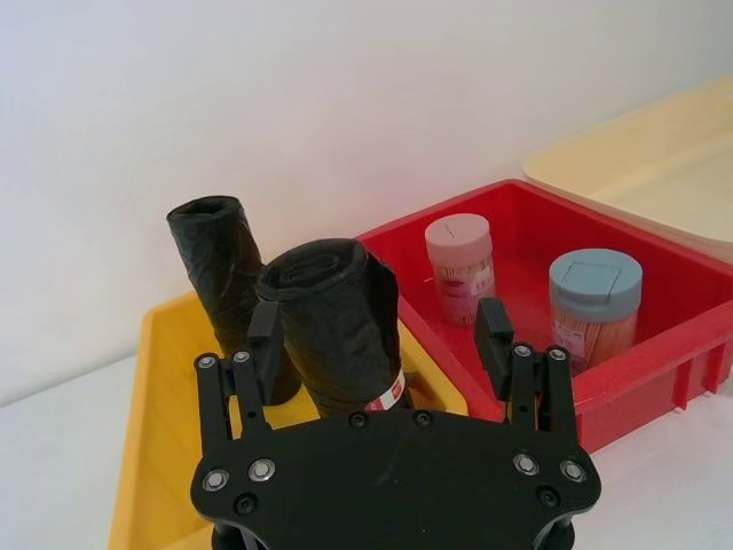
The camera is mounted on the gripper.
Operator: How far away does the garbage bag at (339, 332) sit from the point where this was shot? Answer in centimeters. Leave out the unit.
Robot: 18.2
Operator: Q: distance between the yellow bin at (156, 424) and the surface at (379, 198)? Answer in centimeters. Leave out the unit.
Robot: 30.9
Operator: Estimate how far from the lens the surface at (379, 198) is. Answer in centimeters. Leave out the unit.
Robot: 48.9
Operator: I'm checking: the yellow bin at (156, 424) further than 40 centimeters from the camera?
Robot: No
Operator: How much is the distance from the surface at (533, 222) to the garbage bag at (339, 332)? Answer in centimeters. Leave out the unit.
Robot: 30.6
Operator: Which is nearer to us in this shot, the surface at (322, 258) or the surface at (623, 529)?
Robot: surface at (322, 258)
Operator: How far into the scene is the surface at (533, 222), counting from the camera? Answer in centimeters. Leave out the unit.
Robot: 42.6
